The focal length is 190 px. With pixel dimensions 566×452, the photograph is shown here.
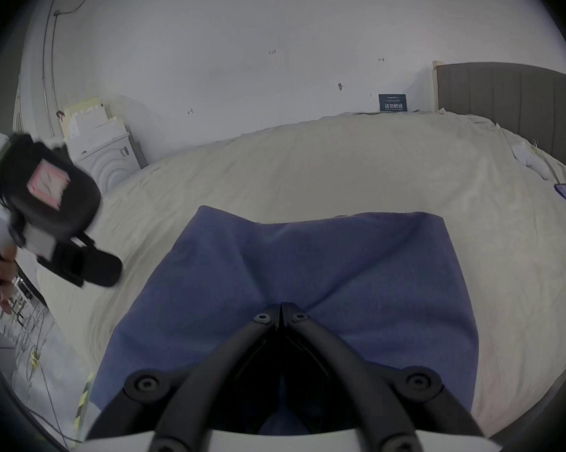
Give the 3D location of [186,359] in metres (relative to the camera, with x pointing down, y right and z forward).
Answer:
(0.100, -0.072, 0.109)

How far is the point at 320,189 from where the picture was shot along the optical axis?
259mm

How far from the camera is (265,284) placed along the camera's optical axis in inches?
5.90

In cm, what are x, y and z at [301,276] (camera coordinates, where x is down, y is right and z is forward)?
(4.0, 1.4, 14.9)

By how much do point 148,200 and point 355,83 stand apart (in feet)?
3.706

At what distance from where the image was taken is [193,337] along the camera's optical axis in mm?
123

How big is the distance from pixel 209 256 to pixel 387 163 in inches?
11.96

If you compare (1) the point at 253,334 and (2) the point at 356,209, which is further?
(2) the point at 356,209

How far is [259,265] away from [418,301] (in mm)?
131

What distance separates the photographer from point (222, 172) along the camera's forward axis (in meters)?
0.417

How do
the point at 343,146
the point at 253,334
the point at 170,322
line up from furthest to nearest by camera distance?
the point at 343,146 > the point at 170,322 > the point at 253,334

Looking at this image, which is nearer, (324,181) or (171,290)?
(171,290)

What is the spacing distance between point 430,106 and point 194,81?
4.934 feet

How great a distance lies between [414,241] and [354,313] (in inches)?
3.32

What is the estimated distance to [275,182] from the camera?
30.5 cm

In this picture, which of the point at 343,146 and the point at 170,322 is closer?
the point at 170,322

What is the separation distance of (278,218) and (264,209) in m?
0.033

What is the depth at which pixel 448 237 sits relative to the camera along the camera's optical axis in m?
0.134

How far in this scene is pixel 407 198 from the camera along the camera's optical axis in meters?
0.201

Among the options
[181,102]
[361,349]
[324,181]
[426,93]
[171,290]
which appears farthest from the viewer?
[181,102]

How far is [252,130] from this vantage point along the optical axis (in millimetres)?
1101

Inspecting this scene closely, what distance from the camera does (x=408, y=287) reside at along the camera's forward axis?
119mm

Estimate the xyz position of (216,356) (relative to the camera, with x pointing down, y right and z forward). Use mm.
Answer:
(47, -24, 56)
